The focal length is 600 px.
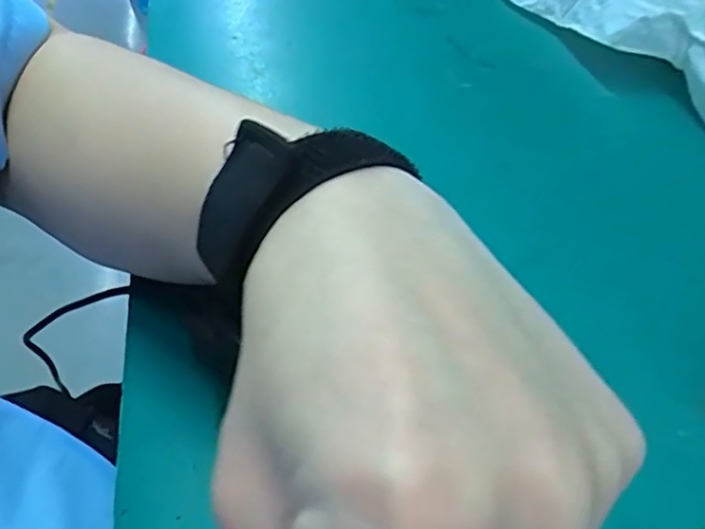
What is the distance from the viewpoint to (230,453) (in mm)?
133

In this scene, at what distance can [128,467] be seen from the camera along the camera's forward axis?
0.639ft

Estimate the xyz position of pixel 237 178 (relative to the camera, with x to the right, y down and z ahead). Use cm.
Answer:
(-3.1, -2.3, 15.5)

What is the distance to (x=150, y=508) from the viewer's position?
186 millimetres

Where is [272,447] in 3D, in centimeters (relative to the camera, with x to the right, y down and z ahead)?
(-1.7, 3.5, 12.1)

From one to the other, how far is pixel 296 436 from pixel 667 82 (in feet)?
1.017

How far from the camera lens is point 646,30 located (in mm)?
324

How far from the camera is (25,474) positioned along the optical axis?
0.282 m

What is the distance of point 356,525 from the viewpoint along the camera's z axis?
0.317 ft

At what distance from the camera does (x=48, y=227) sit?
27.1cm

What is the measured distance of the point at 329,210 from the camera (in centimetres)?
14.6

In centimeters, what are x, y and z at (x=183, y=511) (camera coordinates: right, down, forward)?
(-5.3, 7.4, 18.5)

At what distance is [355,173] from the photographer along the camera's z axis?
154 mm
